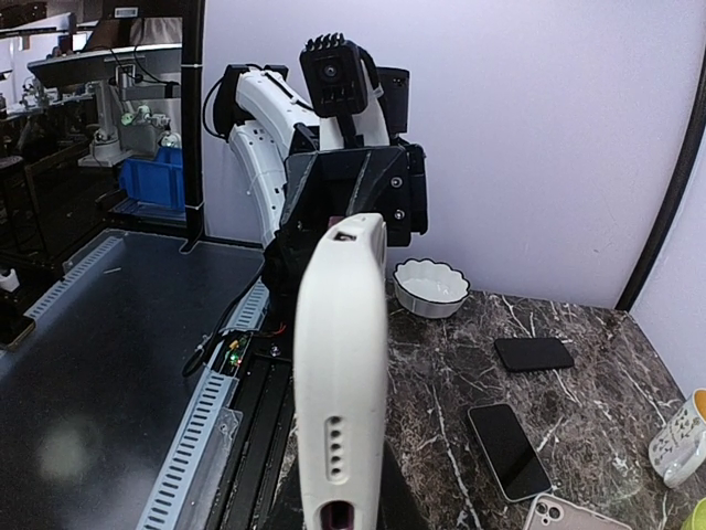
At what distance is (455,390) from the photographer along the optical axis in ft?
1.623

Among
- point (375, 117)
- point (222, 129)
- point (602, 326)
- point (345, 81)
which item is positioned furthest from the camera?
point (602, 326)

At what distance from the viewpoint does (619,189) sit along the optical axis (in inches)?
24.79

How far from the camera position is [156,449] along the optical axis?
35.8cm

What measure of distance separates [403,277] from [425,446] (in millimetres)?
340

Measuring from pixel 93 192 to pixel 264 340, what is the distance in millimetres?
3210

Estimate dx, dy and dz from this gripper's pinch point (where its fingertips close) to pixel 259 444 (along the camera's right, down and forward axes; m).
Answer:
(-0.095, 0.151, 0.297)

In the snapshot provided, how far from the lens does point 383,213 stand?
23.8 cm

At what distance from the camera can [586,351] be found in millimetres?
582

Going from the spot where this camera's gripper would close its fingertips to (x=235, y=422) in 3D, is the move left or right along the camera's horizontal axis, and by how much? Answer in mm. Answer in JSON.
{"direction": "left", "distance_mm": 127}

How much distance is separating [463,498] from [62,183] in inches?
158.49

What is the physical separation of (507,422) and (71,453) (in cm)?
54.8

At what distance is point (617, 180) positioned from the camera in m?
0.621

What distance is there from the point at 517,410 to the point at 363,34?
0.629 m

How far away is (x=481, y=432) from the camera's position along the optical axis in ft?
1.397

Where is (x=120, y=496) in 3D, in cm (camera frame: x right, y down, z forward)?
(-23.3, 24.1, 29.8)

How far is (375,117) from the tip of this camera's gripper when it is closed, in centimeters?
21.8

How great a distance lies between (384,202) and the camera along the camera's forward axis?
0.237 m

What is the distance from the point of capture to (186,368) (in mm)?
465

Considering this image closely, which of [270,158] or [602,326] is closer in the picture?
[270,158]

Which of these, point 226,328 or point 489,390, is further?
point 226,328

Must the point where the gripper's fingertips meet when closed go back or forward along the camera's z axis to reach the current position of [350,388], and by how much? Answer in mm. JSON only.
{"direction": "back", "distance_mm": 43}

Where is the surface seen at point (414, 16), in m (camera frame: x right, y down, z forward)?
(0.118, -0.411, 0.522)

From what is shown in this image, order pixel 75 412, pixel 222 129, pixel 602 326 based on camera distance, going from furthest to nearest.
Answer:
pixel 602 326 > pixel 222 129 > pixel 75 412

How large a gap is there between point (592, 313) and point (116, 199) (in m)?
1.208

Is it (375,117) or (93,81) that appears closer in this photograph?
(375,117)

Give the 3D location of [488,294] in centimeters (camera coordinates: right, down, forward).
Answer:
(28.9, 5.6, 71.2)
